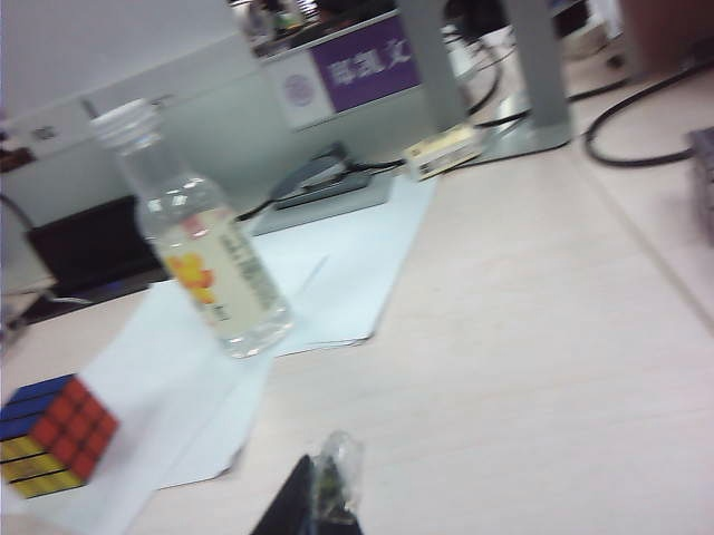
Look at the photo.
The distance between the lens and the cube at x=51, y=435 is 342 mm.
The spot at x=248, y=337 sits 400 mm from the camera.
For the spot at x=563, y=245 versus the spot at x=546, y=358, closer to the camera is the spot at x=546, y=358.
